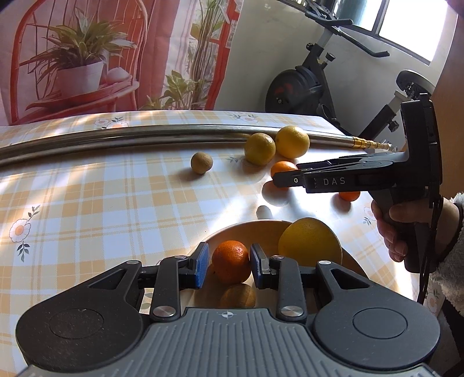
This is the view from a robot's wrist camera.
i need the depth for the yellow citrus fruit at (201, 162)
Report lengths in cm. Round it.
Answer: 26
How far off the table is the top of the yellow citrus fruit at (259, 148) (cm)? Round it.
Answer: 4
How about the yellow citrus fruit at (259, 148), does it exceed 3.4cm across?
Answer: Yes
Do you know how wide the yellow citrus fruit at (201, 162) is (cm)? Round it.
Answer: 3
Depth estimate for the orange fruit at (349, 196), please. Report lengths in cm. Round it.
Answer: 29
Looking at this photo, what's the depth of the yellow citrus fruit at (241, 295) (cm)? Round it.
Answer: 14
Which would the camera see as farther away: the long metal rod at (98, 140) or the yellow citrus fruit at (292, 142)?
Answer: yellow citrus fruit
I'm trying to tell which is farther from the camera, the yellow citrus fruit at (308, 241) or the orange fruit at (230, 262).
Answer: yellow citrus fruit
